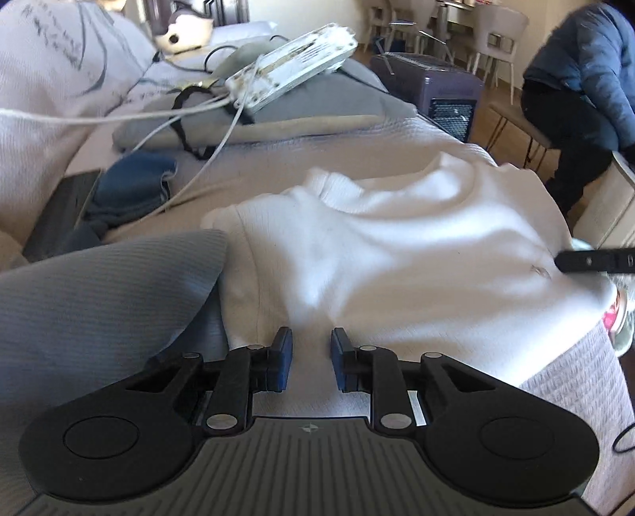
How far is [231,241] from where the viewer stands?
154 millimetres

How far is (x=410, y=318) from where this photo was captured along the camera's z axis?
0.483 ft

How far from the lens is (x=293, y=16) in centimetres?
217.0

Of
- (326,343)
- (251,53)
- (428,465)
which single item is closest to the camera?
(428,465)

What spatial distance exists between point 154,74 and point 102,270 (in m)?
0.936

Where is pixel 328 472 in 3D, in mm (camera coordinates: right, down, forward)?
(3, 38, 46)

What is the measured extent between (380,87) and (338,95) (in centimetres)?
8.8

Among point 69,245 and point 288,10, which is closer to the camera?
point 69,245

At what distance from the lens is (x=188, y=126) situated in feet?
0.953

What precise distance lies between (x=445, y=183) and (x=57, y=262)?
24.9 cm

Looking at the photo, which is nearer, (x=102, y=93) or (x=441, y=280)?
(x=441, y=280)

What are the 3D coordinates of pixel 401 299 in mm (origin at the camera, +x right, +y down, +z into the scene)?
(49, 18, 157)

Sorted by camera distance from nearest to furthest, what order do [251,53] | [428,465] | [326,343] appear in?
[428,465] < [326,343] < [251,53]

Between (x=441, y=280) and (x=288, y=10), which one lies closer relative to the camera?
(x=441, y=280)

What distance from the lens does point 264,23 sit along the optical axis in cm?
121.0

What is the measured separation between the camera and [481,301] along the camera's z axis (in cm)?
15.7

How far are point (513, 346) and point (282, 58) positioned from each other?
0.362 m

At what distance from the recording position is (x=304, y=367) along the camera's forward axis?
0.432 feet

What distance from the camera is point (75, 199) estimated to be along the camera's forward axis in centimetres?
26.8

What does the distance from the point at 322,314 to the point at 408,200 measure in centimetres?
11.8

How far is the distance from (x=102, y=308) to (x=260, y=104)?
0.294 metres

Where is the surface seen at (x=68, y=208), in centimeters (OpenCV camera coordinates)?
(-28.2, -6.7, 25.6)

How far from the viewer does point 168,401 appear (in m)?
0.064
